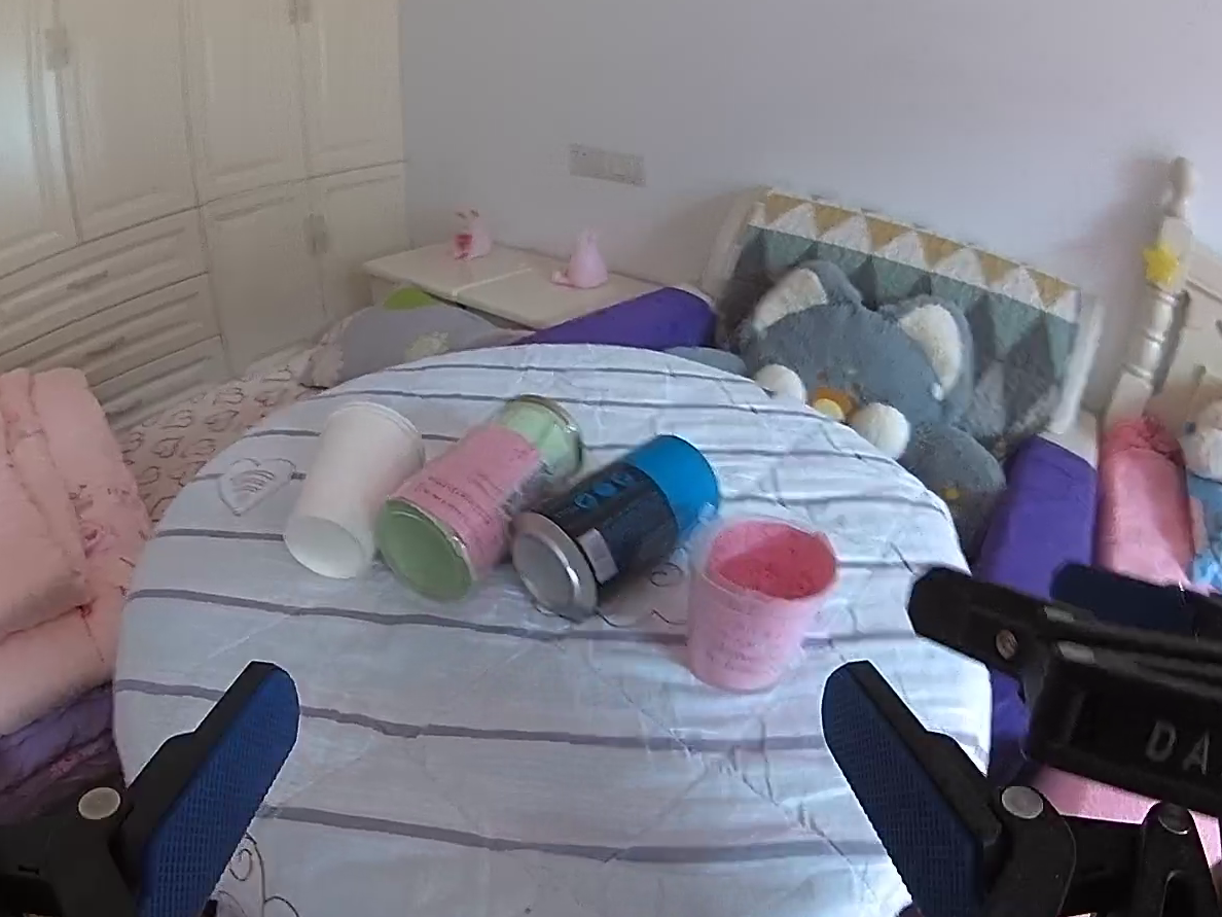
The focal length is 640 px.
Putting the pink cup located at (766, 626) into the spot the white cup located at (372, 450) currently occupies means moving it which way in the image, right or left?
left
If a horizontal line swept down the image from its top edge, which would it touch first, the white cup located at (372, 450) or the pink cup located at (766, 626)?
the white cup
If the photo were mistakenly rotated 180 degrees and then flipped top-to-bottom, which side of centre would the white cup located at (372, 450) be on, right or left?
right
